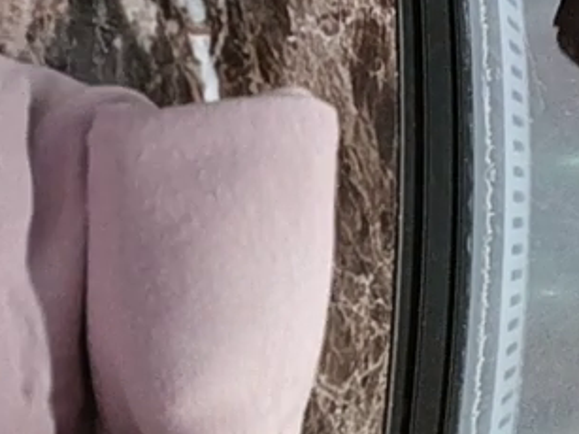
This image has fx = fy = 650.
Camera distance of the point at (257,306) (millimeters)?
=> Roughly 86 mm.
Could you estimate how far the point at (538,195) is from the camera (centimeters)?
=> Roughly 29.8 cm.
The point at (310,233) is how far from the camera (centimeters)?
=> Roughly 9.5 cm.
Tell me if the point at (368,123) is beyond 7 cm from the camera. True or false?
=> True.
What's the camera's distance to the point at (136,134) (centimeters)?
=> Roughly 8.1 cm.
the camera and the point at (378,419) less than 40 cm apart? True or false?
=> True.
